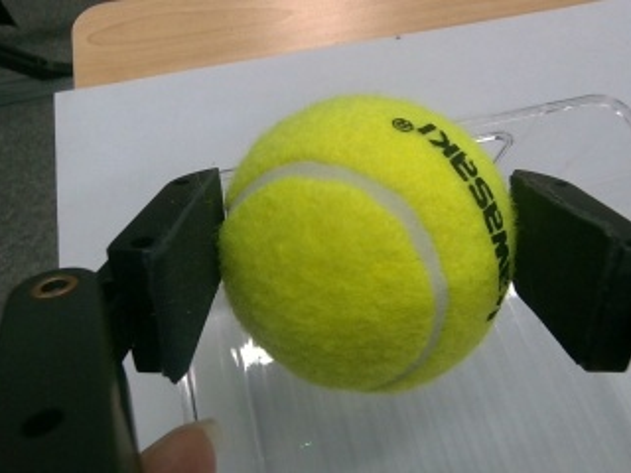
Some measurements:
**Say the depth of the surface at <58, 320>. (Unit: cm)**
6.7 centimetres from the camera.

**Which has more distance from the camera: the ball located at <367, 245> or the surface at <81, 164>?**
Farther: the surface at <81, 164>

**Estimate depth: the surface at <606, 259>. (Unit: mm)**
The surface at <606, 259> sits about 74 millimetres away.

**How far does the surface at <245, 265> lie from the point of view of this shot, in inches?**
About 3.8 inches from the camera.

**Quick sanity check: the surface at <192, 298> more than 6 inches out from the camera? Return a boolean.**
false

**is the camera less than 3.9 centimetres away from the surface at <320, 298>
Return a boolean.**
false

